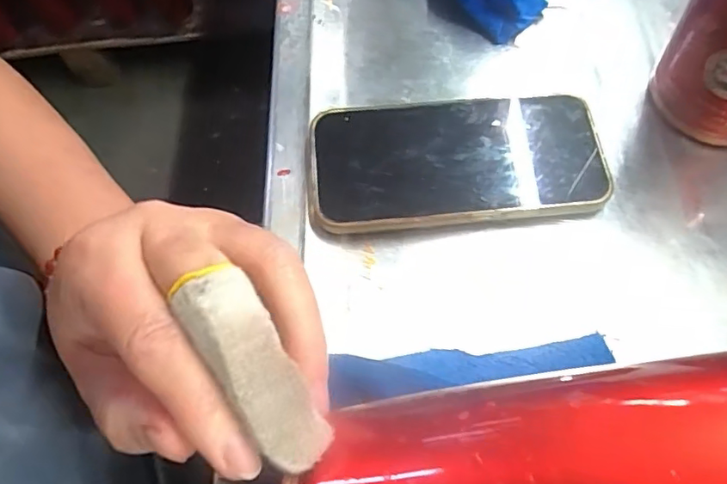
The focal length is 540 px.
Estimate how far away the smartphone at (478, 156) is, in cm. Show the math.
Edge pixels: (308, 177), (603, 153)
Actual size parallel to the image plane ≈ 16.4 cm
Size in pixels = √((603 - 308)² + (177 - 153)²) = 296 px
Depth = focal length · actual size / size in pixels = 540 · 16.4 / 296 = 29.9 cm
